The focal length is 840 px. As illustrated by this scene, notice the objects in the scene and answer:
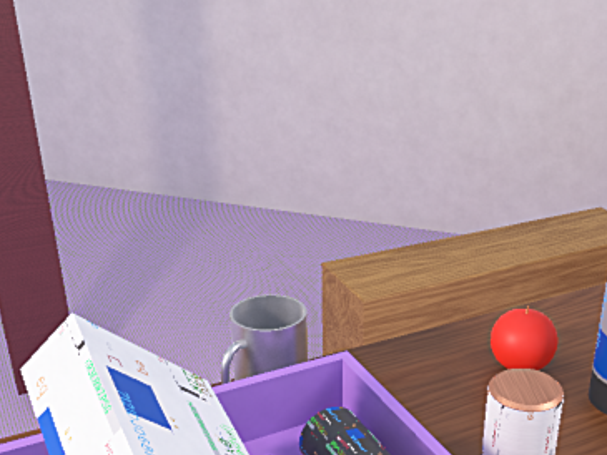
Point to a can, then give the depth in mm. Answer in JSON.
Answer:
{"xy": [521, 430], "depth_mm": 776}

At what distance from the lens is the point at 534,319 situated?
991 millimetres

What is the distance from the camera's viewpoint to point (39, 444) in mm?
804

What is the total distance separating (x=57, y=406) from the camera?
2.187 feet

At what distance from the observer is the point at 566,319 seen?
1140 mm

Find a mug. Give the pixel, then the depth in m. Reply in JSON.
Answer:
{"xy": [265, 344], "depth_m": 0.925}
